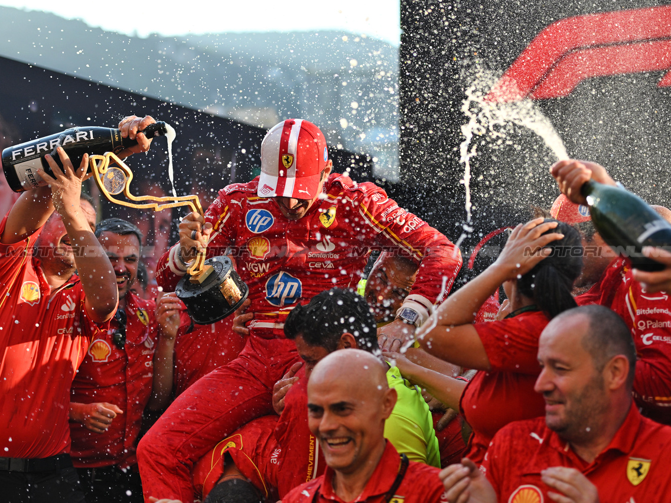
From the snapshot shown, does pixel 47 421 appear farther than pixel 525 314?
Yes

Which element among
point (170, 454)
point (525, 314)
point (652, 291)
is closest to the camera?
point (652, 291)

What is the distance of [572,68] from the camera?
5588 mm

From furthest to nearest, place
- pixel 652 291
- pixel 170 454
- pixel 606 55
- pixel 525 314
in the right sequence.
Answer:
pixel 606 55 > pixel 170 454 > pixel 525 314 > pixel 652 291

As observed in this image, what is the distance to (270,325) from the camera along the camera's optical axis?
342 cm

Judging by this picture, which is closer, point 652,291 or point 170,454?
point 652,291

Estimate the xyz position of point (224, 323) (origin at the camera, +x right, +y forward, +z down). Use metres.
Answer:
(-0.65, 4.05, 0.42)

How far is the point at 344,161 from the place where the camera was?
650 centimetres

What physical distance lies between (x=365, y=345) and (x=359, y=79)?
5.30 meters

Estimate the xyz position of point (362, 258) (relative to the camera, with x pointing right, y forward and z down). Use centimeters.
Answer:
(14, 356, 4)

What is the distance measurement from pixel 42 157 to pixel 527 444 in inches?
98.1

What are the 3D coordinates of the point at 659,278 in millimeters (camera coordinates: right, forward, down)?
(816, 1735, 69)

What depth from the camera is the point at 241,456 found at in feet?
9.60

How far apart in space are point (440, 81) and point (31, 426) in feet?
13.9

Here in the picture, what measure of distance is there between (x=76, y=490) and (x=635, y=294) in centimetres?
279

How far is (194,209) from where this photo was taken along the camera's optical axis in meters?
3.30

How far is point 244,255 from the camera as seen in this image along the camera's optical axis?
140 inches

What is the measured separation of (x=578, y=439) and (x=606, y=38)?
14.8 feet

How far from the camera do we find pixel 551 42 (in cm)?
575

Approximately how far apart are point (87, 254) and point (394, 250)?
5.07 ft

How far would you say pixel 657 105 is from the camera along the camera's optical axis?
5.22m

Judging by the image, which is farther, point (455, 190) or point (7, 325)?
point (455, 190)

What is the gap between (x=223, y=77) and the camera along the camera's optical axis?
747cm
